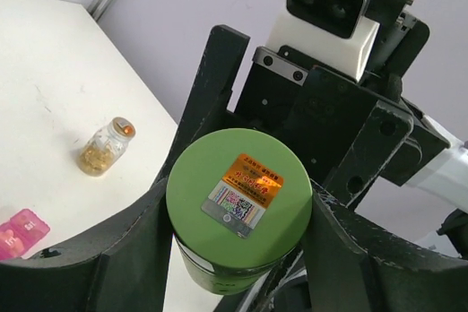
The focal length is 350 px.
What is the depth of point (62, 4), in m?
0.786
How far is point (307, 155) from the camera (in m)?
0.208
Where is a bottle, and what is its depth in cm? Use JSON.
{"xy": [108, 144], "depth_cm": 51.3}
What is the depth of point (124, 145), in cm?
52.4
